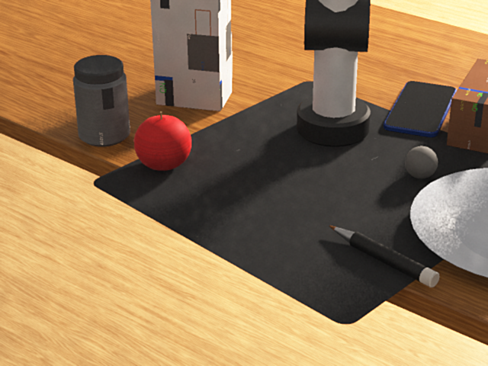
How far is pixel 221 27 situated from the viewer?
142.0 centimetres

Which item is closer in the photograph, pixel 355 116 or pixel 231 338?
pixel 355 116

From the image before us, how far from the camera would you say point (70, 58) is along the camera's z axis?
64.39 inches

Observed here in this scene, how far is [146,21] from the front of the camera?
5.790ft

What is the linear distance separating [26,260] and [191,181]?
1190 mm

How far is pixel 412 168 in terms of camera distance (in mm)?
1286

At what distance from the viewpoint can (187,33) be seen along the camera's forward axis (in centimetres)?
142.2

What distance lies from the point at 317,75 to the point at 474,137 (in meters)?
0.221

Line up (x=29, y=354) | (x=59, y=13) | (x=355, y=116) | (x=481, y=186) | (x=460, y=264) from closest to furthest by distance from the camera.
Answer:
(x=460, y=264), (x=481, y=186), (x=355, y=116), (x=59, y=13), (x=29, y=354)

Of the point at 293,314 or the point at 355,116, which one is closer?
the point at 355,116

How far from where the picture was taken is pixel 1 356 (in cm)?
210.5

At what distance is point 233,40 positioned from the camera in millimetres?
1691

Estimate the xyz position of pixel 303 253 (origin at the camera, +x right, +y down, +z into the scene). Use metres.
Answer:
(0.066, 0.079, 1.166)

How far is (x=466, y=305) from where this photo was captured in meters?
1.082

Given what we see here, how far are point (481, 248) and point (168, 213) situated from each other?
367 millimetres

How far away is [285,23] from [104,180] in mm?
575

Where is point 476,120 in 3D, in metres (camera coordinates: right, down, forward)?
(0.302, -0.080, 1.344)
